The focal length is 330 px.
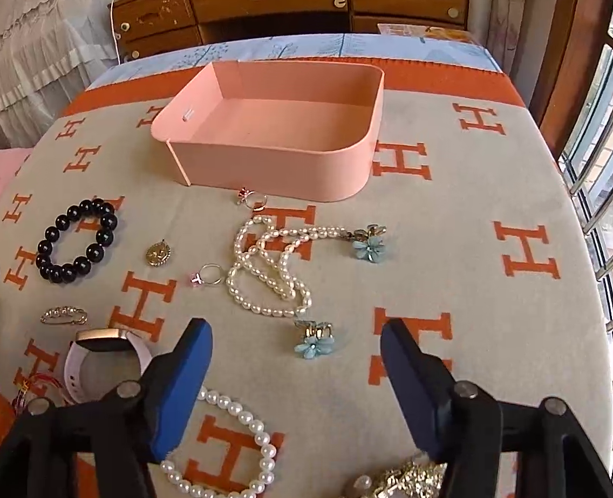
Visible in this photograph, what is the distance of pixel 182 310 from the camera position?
0.197 metres

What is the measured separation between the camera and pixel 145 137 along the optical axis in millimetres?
311

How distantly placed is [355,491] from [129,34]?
1.322 meters

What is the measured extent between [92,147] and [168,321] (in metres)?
0.272

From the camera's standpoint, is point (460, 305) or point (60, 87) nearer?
point (460, 305)

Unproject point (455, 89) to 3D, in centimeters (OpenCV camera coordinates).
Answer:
(16.2, -16.9, 29.9)

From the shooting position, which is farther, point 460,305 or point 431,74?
point 431,74

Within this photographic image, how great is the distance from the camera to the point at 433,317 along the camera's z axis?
0.583 feet

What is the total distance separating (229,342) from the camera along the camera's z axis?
183mm

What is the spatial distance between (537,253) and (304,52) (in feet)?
1.183

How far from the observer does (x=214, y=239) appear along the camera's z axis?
225 millimetres

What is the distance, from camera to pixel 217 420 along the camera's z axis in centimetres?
15.8

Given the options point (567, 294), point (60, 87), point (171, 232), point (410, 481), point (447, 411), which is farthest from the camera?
point (60, 87)

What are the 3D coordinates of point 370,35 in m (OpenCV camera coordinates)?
(0.096, -0.307, 0.400)

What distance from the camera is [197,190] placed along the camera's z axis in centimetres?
25.3

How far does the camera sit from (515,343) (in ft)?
0.525

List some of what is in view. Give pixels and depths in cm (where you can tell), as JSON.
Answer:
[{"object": "empty pink tray", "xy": [279, 130], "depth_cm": 28.0}, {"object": "white pearl bracelet", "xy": [225, 449]}, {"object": "tangled pearl necklace", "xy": [268, 271]}]

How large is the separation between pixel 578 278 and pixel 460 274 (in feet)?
0.321
